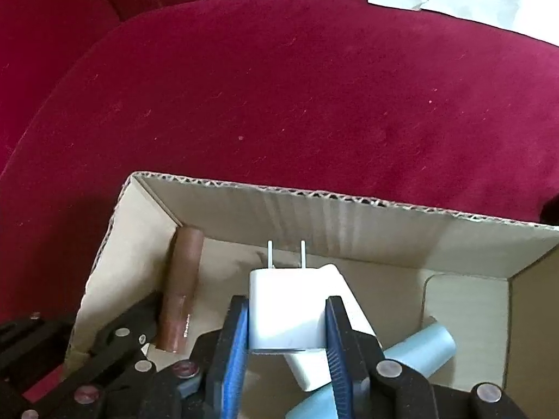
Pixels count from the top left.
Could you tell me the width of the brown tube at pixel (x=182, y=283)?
1.9 centimeters
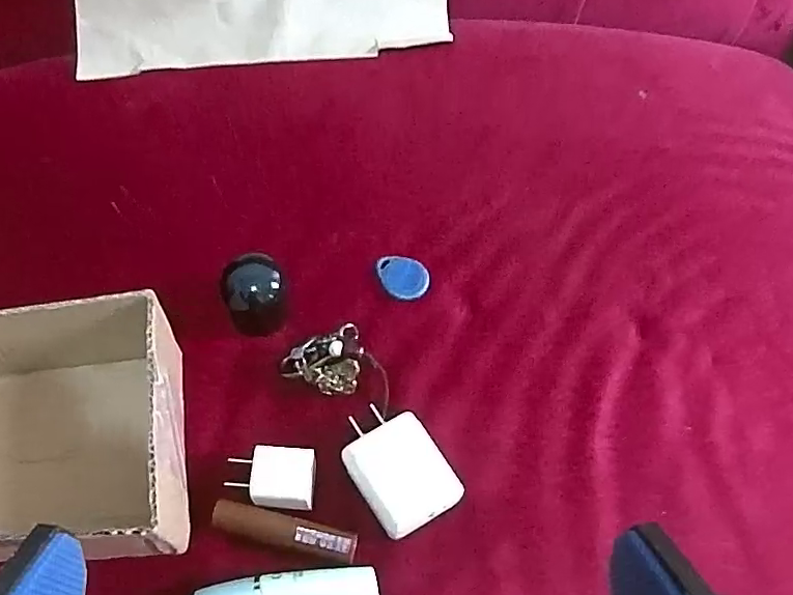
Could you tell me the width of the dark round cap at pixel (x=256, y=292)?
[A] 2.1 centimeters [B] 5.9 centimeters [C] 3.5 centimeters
C
